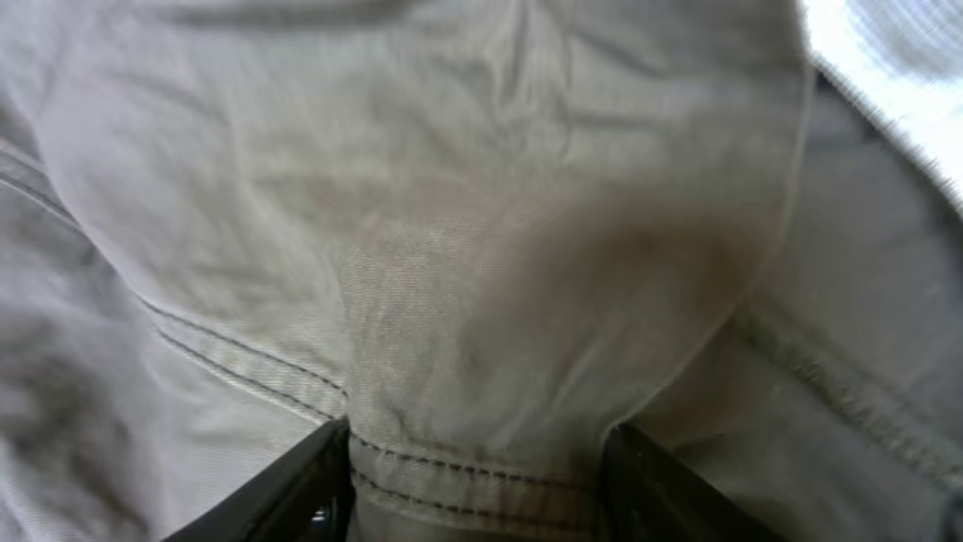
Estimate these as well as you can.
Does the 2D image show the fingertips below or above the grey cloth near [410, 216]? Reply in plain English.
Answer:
The fingertips appear below the grey cloth near [410, 216] in the 2D image.
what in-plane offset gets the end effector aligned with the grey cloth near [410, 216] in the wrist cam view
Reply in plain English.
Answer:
Needs 1.5 centimeters to the left and 3.6 centimeters up to point at the grey cloth near [410, 216].
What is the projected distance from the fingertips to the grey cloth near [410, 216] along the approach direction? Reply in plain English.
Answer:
About 3.4 centimeters.
